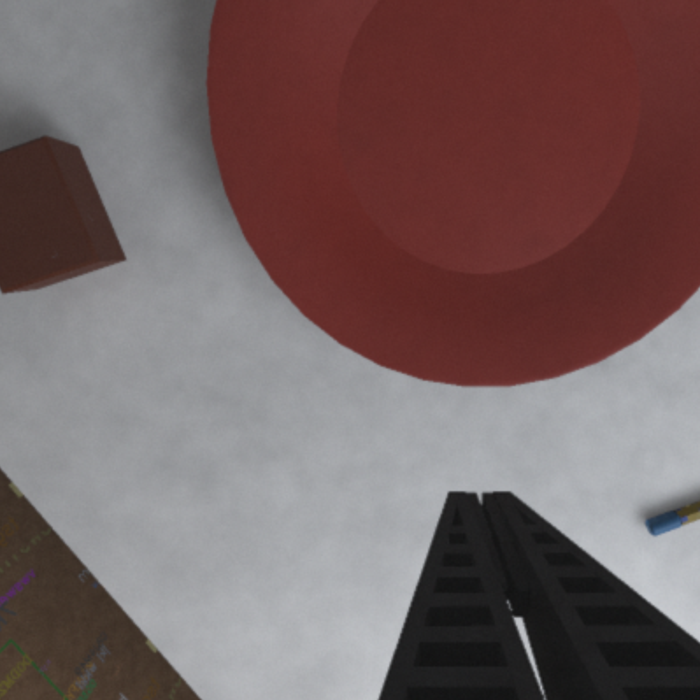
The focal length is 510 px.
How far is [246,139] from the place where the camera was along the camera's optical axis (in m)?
0.20

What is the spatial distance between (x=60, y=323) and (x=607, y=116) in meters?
0.25

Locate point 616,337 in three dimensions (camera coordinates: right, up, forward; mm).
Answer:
(110, 5, 204)

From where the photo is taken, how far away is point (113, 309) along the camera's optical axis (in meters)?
0.24

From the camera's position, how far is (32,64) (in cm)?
22.1

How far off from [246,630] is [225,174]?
0.738 ft

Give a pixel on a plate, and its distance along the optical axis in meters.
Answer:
[497,111], 0.208 meters

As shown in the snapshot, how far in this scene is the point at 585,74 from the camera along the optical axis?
20.3cm

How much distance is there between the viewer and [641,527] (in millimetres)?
243

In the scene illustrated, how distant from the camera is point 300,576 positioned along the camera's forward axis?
25.9 centimetres

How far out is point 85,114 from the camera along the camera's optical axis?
0.733 feet

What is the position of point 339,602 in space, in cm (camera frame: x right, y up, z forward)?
(-0.5, -13.2, 26.1)

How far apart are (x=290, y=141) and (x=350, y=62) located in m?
0.04

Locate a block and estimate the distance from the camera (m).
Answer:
(35,214), 0.208 m

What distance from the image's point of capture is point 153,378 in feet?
0.80

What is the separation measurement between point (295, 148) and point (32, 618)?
19.75 inches
